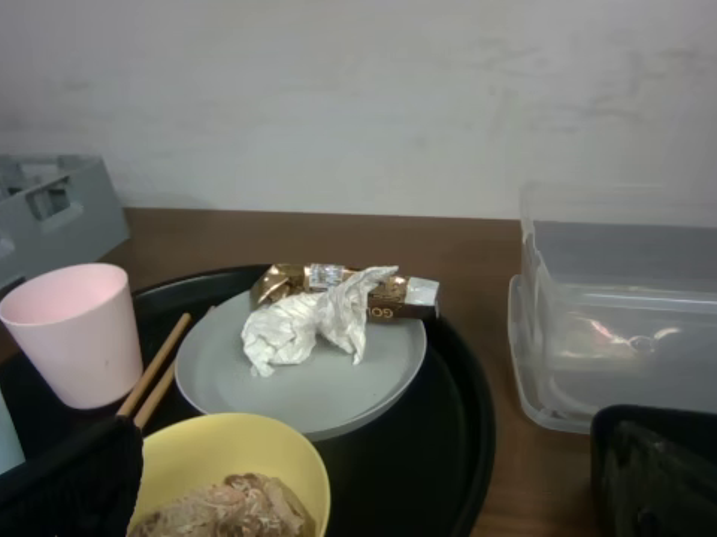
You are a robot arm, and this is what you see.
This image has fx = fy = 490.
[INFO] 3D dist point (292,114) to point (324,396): 38.4 centimetres
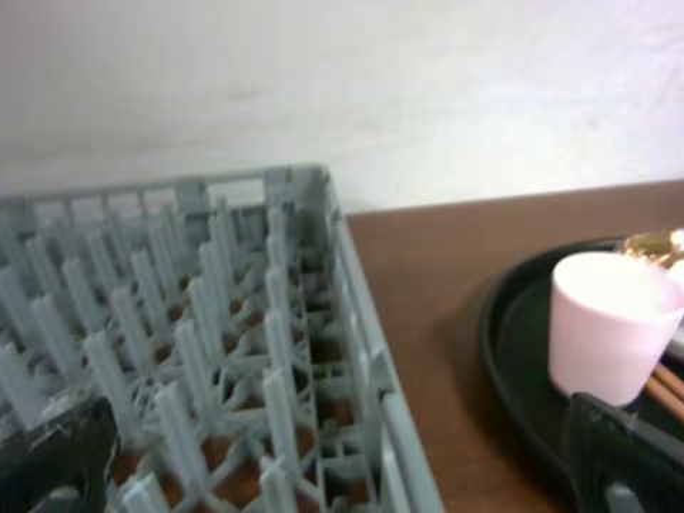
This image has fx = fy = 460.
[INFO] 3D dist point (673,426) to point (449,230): 32.3 centimetres
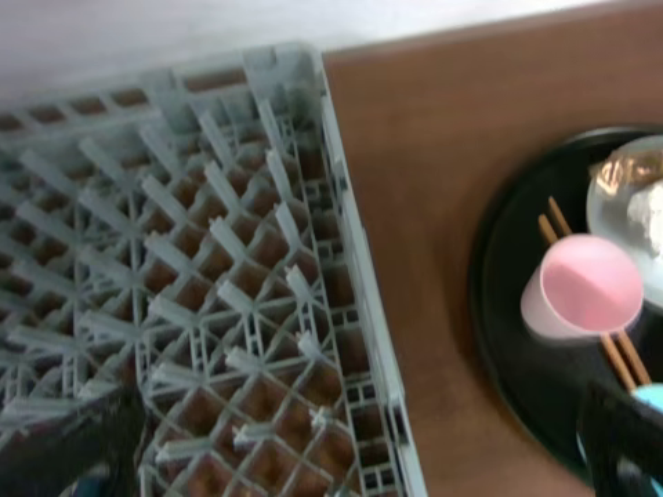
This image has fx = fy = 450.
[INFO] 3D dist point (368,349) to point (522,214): 20.6 centimetres
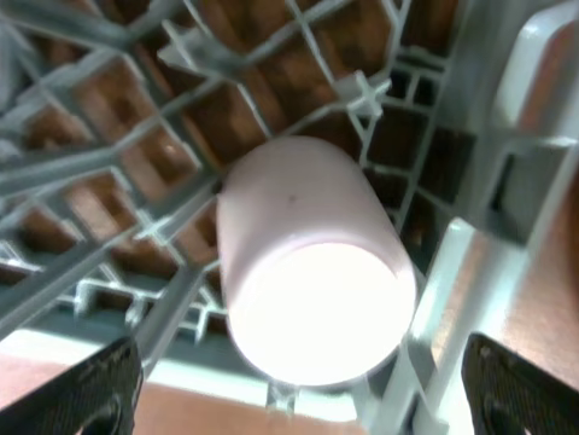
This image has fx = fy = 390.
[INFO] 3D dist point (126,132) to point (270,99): 7.5 centimetres
